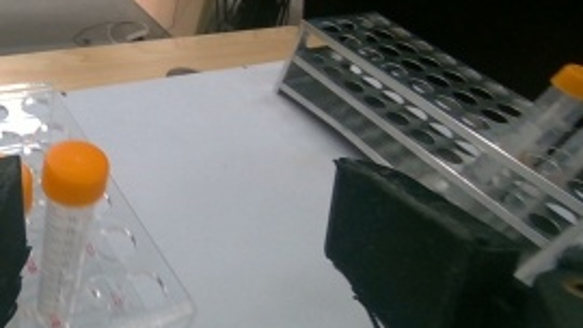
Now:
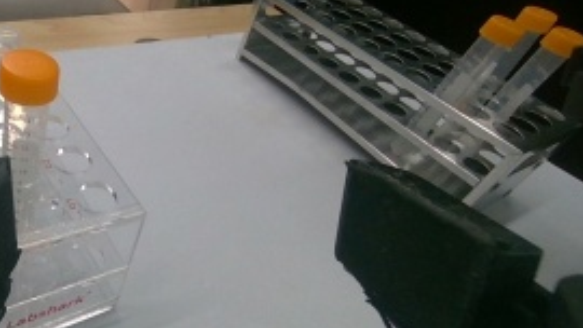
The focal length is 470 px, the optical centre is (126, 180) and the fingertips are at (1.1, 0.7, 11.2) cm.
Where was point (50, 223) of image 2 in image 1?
[96, 324]
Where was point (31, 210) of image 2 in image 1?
[73, 302]
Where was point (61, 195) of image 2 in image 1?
[105, 286]
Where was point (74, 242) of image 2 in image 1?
out of view
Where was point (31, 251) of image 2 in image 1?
out of view
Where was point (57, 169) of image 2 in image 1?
[100, 255]
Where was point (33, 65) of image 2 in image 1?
[81, 164]
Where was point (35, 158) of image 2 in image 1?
[77, 245]
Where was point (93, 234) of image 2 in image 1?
out of view
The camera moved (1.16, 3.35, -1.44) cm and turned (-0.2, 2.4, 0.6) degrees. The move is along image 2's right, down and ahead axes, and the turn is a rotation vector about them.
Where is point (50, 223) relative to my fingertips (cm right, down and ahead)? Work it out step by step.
In image 1: (96, 324)
Lens distortion: small
Without the rotation = (96, 324) rotated by (0.2, -2.4, -0.6) degrees = (78, 323)
Shift in y = 323 - 223 = 100 px
Pixels from centre = 323 - 180 = 143 px
Depth = (focal length · move down - pixels from centre · move ahead) / shift = (470 · 3.35 - 143 · (-1.44)) / 100 = (1574.5 - (-205.92)) / 100 = 1780.42 / 100 = 17.8 cm
Right of the camera = (x - centre x) · depth / focal length = (50 - 126) · 17.8 / 470 = -2.9 cm
Down from the camera = (y - centre y) · depth / focal length = (223 - 180) · 17.8 / 470 = 1.6 cm
Offset = (right, down, depth) - fingertips = (-2.9, 1.6, 17.8) - (1.1, 0.7, 11.2) = (-4.0, 0.9, 6.6) cm
Would the fingertips close on that exact spot? no
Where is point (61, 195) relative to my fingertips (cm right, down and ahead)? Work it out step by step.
In image 1: (105, 286)
Lens distortion: small
Without the rotation = (105, 286) rotated by (0.2, -2.4, -0.6) degrees = (86, 285)
Shift in y = 285 - 195 = 90 px
Pixels from centre = 285 - 180 = 105 px
Depth = (focal length · move down - pixels from centre · move ahead) / shift = (470 · 3.35 - 105 · (-1.44)) / 90 = (1574.5 - (-151.2)) / 90 = 1725.7 / 90 = 19.2 cm
Right of the camera = (x - centre x) · depth / focal length = (61 - 126) · 19.2 / 470 = -2.7 cm
Down from the camera = (y - centre y) · depth / focal length = (195 - 180) · 19.2 / 470 = 0.6 cm
Offset = (right, down, depth) - fingertips = (-2.7, 0.6, 19.2) - (1.1, 0.7, 11.2) = (-3.8, -0.1, 8.0) cm
Would the fingertips close on that exact spot? no
